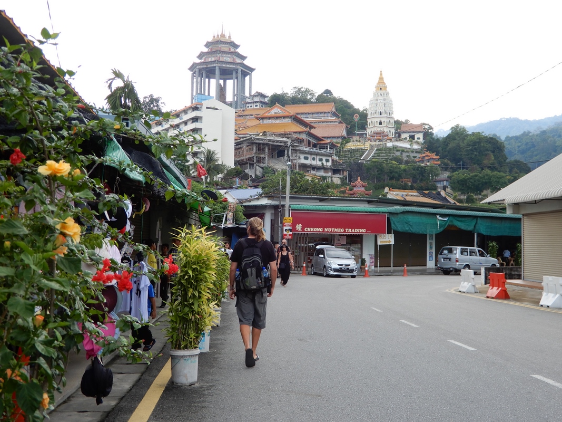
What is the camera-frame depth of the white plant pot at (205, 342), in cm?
777.7
